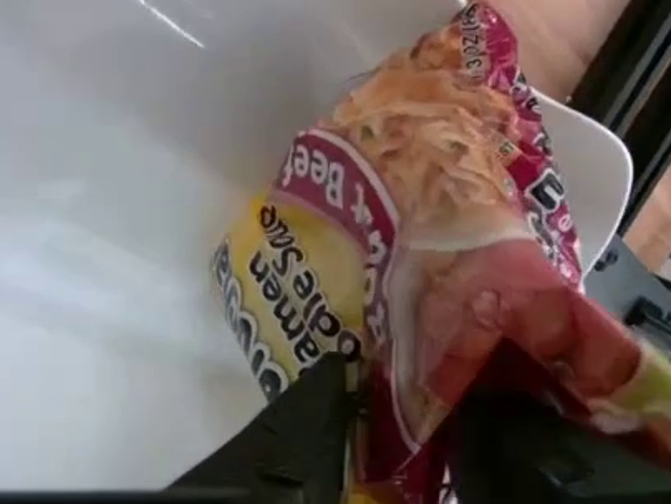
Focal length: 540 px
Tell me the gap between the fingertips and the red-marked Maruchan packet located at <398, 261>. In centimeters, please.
Around 2.7 centimeters.
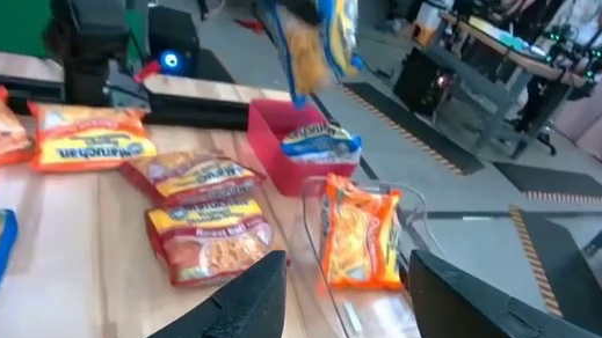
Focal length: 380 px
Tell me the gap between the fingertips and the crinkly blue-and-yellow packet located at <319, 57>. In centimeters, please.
Around 36.6 centimeters.
